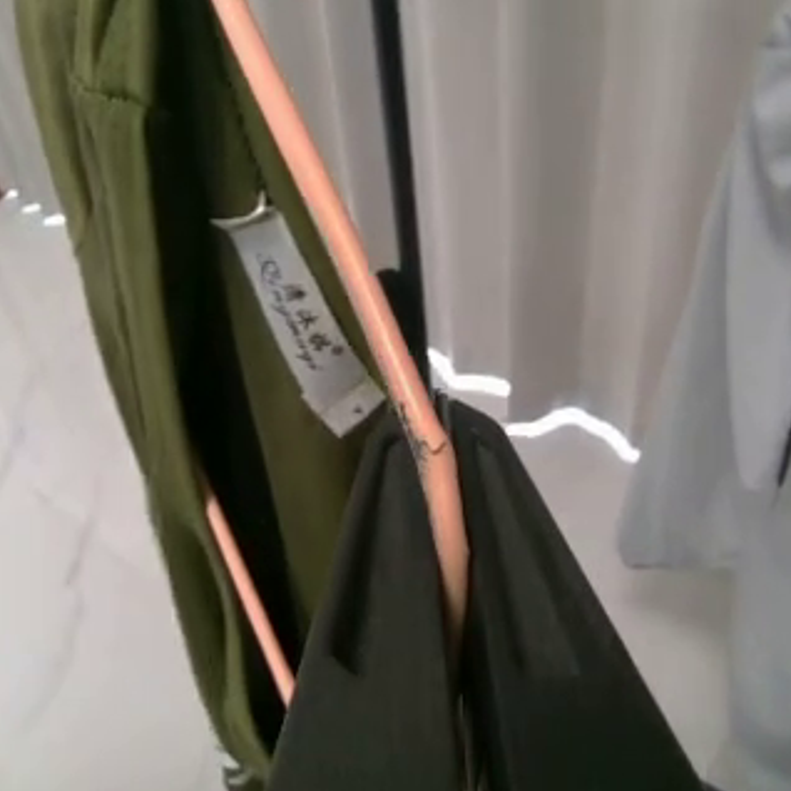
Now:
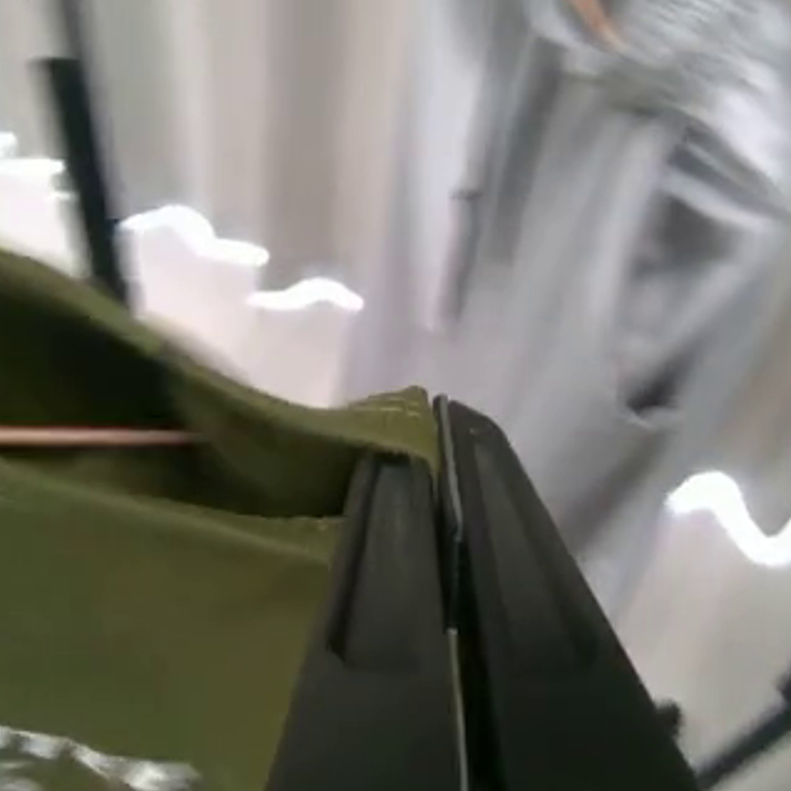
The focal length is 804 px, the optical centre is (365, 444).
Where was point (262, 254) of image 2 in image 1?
[505, 386]
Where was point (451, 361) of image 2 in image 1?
[774, 519]
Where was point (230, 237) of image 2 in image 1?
[472, 372]
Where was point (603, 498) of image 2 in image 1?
out of view
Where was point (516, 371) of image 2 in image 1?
out of view
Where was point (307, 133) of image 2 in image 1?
[553, 273]
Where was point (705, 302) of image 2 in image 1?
out of view
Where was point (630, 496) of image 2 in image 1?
out of view
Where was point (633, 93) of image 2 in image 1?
out of view
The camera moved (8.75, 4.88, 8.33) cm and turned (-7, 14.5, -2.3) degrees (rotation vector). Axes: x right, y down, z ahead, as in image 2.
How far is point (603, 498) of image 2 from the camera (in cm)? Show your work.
Same point in image 1: out of view, so can't triangulate
Estimated depth ≈ 39.2 cm
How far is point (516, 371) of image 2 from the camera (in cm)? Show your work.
Same point in image 1: out of view, so can't triangulate
Estimated depth ≈ 44.1 cm
